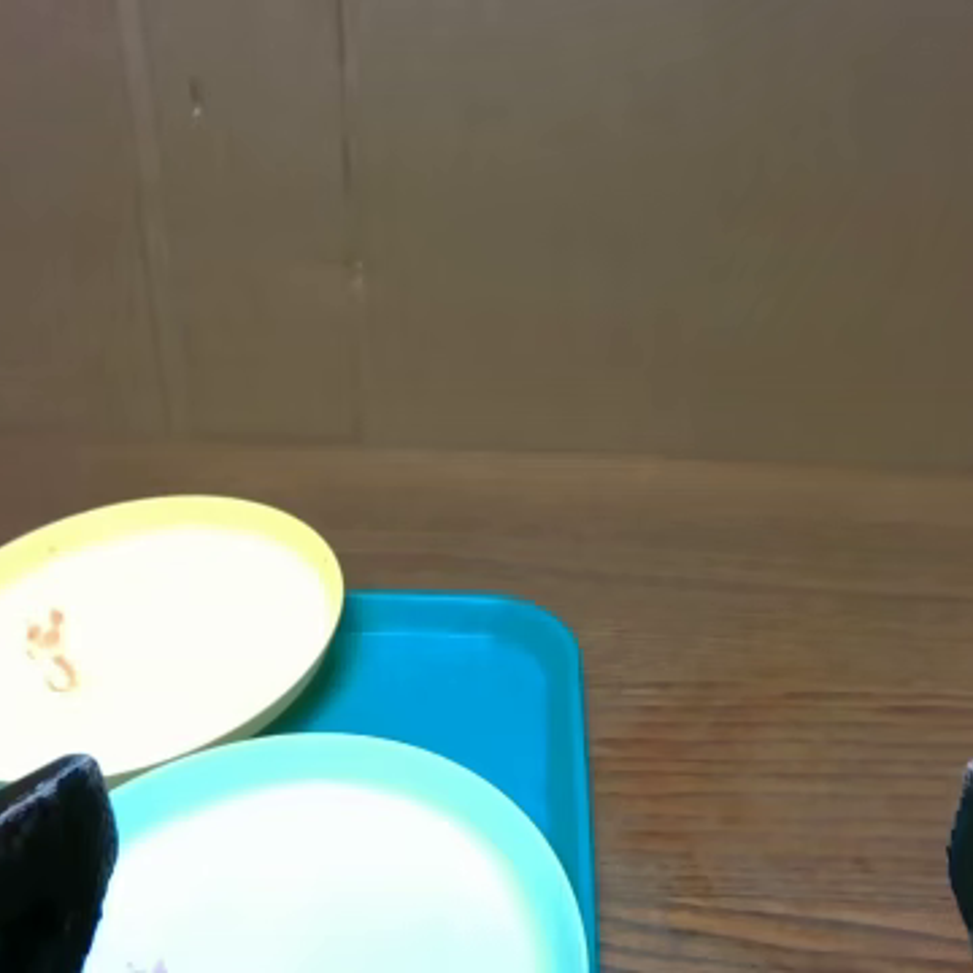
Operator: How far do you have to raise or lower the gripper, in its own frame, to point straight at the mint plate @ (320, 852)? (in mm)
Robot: Move the gripper 173mm down.
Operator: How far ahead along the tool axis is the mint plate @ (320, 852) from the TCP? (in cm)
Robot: It's 15.1cm.
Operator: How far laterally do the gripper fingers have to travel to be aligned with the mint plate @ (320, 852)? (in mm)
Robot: Approximately 73mm to the left.
